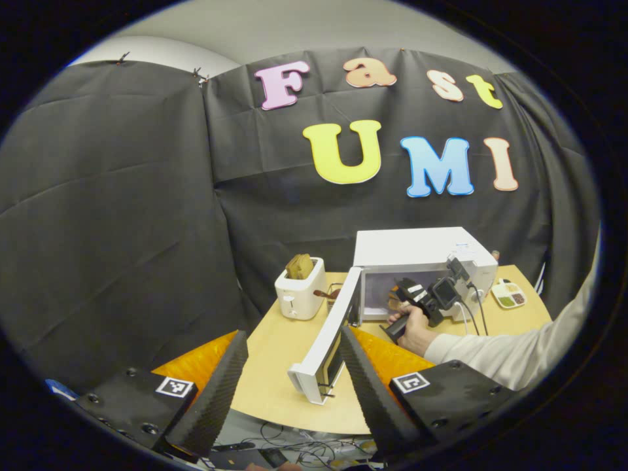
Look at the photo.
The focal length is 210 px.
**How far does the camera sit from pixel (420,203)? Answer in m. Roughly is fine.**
0.90 metres or so.

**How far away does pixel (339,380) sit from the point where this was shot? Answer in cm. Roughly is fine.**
It's roughly 45 centimetres from the lens.

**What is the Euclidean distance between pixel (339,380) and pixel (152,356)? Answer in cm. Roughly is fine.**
Roughly 72 centimetres.

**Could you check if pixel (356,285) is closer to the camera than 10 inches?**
no

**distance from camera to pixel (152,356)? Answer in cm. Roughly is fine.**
I'd say 50 centimetres.

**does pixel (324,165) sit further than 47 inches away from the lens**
no

